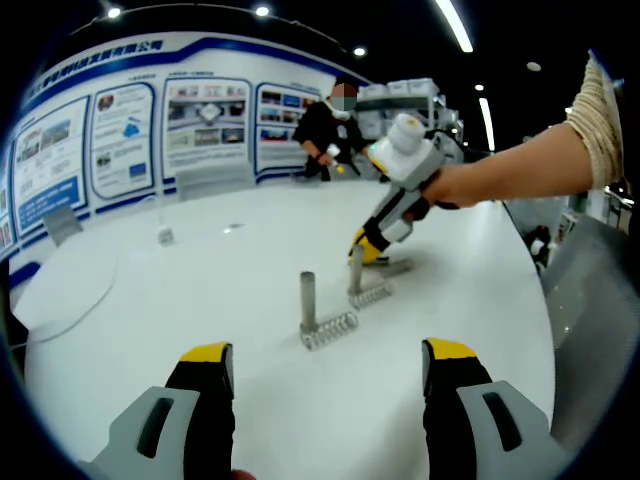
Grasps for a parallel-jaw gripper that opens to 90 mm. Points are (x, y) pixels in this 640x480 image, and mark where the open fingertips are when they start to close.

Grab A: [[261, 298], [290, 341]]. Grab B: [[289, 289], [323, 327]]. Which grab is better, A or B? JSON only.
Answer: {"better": "B", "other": "misses"}

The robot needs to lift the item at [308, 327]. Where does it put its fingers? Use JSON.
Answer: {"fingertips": [[282, 304], [334, 308]]}

